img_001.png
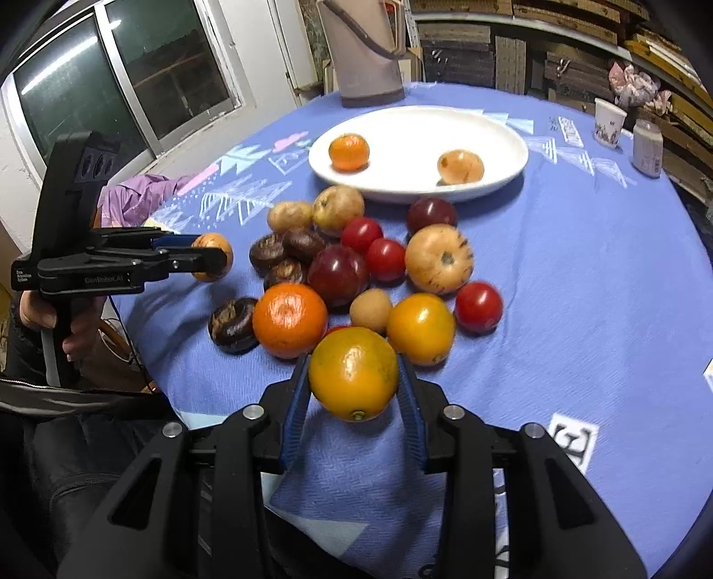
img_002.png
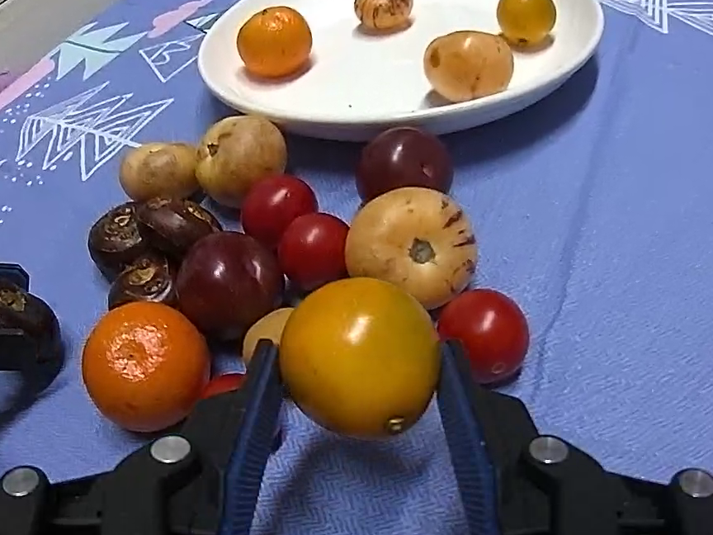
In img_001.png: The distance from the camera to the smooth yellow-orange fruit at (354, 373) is 9.6 centimetres.
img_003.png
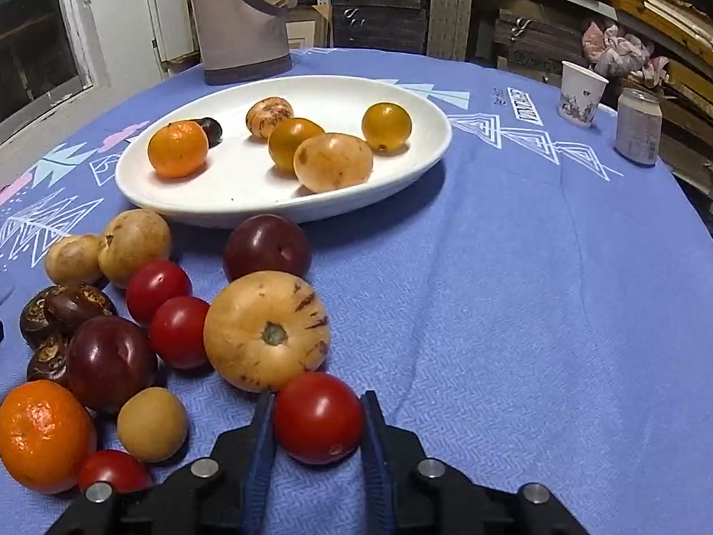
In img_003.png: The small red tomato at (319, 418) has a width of 2.8 centimetres.
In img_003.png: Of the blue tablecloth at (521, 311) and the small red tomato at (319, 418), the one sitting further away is the blue tablecloth.
